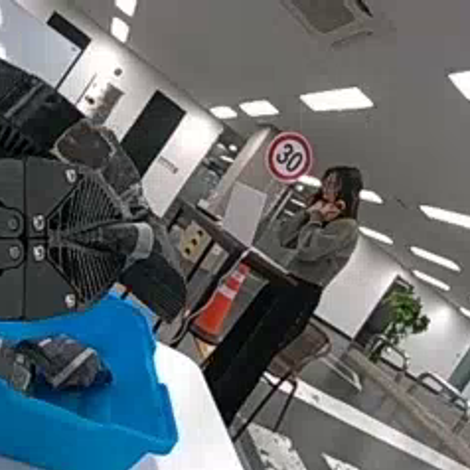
The span of the round sign from edge to edge is 0.42 m.
The range from the camera to the round sign is 3.80 m.
